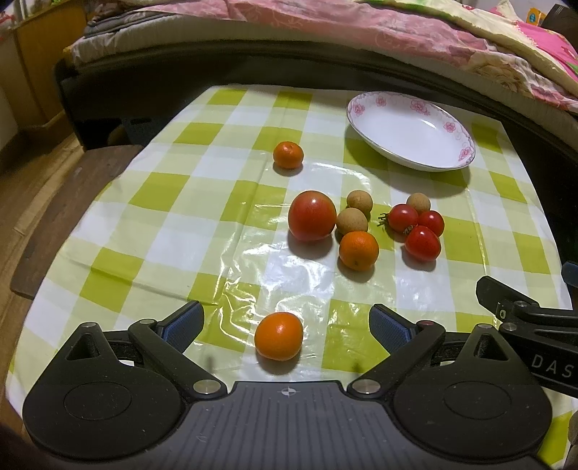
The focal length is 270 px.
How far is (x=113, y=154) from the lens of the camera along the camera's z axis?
34.8cm

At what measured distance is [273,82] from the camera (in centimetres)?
41.5

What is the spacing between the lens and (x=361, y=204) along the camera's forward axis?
243 mm

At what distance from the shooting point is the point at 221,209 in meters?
0.255

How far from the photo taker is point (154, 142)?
321 mm

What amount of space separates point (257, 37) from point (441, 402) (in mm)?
507

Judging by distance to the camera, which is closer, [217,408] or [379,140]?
[217,408]

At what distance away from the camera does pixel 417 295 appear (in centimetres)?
20.9

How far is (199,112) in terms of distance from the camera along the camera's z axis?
1.197 feet

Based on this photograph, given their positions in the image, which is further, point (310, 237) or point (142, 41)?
point (142, 41)

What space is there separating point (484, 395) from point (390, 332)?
0.066m

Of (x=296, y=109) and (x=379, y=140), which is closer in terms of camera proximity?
(x=379, y=140)

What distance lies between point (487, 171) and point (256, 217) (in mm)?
331

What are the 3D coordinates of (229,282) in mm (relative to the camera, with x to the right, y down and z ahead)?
(-48, 30, 213)

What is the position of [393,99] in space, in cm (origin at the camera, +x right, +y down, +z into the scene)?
(16.1, -22.2, 34.9)

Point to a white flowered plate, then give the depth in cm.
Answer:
(412, 134), 32.9 cm

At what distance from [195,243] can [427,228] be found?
20.6 cm

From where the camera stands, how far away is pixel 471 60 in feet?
0.866

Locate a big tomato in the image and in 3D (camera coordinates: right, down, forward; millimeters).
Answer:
(311,215), at (18, -23, 212)
